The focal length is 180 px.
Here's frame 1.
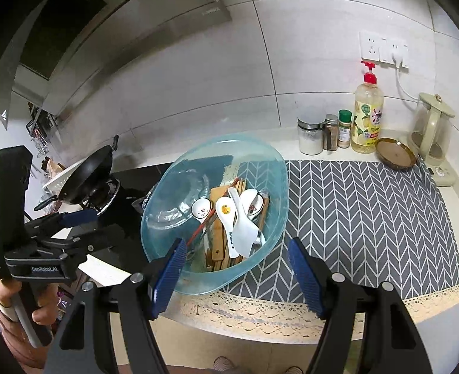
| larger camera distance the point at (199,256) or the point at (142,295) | The point at (199,256). |
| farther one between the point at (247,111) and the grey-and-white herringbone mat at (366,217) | The point at (247,111). |
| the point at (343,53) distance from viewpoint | 32.3 centimetres. |
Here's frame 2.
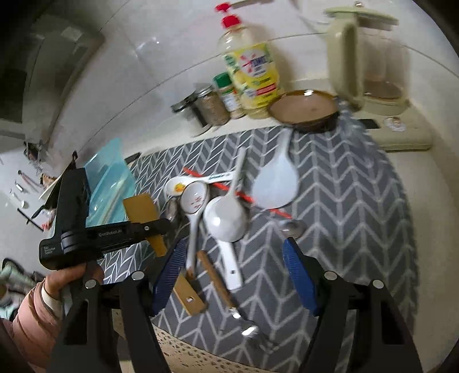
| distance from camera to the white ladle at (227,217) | 20.3 centimetres. |
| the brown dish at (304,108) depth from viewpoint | 29.8 centimetres. |
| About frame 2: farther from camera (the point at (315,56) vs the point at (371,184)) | The point at (315,56). |
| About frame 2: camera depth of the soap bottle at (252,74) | 27.1 centimetres. |
